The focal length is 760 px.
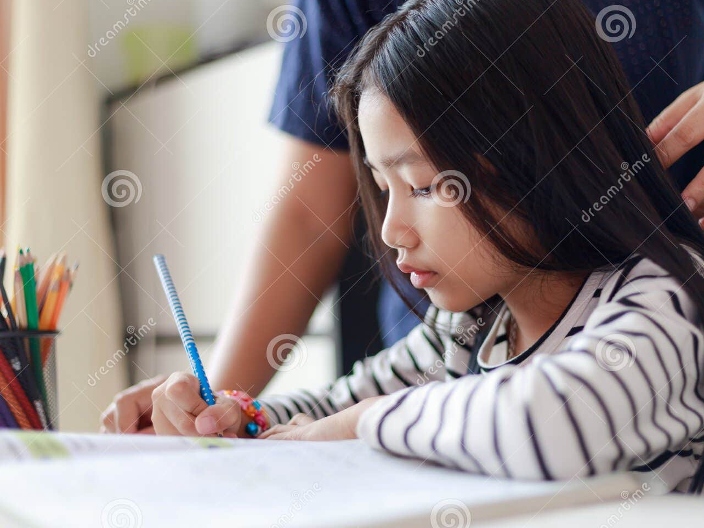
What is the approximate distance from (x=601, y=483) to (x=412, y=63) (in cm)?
40

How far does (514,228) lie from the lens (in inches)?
26.6

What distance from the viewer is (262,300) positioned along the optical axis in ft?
3.04

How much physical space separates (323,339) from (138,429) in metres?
0.72

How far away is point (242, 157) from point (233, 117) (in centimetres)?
9

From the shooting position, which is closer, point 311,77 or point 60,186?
point 311,77

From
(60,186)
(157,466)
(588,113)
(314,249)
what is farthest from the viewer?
(60,186)

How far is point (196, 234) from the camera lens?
1654 mm

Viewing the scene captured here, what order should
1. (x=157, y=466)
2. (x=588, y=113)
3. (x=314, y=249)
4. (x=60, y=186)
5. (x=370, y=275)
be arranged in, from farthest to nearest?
(x=60, y=186) > (x=370, y=275) > (x=314, y=249) > (x=588, y=113) > (x=157, y=466)

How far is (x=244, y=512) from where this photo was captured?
350mm

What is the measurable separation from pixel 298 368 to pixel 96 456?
41.1 inches

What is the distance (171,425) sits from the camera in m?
0.72

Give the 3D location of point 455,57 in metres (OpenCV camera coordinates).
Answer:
(0.09, -0.18, 0.66)

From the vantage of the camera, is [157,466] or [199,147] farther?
[199,147]

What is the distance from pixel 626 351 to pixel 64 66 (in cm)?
136

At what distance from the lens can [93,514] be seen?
338 millimetres

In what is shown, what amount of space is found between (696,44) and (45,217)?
1.18 metres

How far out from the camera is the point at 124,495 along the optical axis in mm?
380

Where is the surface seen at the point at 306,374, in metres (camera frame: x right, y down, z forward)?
(-0.09, 0.22, 1.54)

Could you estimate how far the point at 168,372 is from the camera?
1.71m

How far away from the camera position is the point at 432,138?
2.16ft

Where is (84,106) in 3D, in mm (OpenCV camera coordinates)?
(-545, -321, 1565)

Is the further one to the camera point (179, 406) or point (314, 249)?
point (314, 249)
